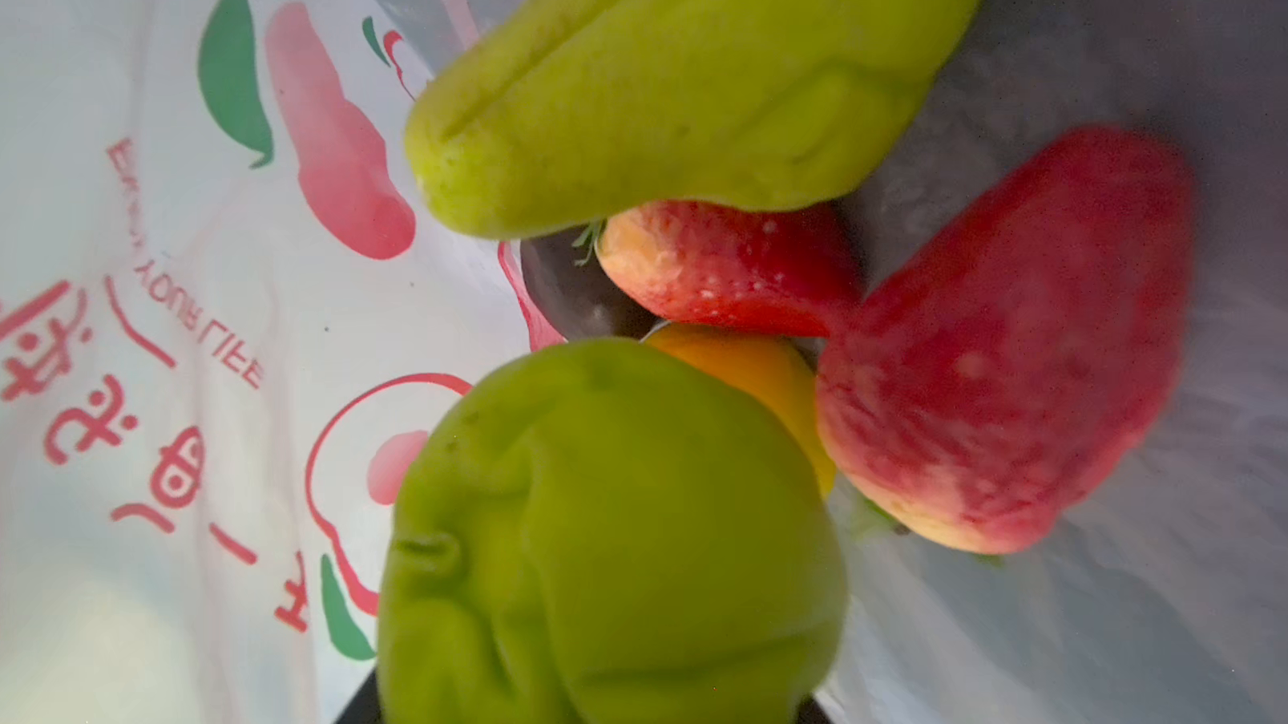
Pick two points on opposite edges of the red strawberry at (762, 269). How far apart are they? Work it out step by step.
Real size ≈ 6.5 cm
Edge pixels: (602, 266), (859, 271)
Apparent size = sqrt((859 - 602)^2 + (271 - 266)^2) = 257 px
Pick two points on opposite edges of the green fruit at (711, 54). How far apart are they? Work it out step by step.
Real size ≈ 7.0 cm
Edge pixels: (466, 54), (948, 54)
Apparent size = 948 - 466 = 482 px
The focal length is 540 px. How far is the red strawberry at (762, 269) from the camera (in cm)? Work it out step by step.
Distance from the camera = focal length * real size / apparent size = 540 * 6.5 / 257 = 13.7 cm
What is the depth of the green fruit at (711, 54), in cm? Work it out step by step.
Distance from the camera = focal length * real size / apparent size = 540 * 7.0 / 482 = 7.8 cm
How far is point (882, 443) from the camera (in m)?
0.096
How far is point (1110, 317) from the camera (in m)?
0.076
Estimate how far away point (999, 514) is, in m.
0.089
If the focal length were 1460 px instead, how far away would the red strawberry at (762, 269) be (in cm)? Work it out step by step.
Distance from the camera = focal length * real size / apparent size = 1460 * 6.5 / 257 = 36.9 cm
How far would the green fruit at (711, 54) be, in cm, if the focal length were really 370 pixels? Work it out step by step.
Distance from the camera = focal length * real size / apparent size = 370 * 7.0 / 482 = 5.4 cm
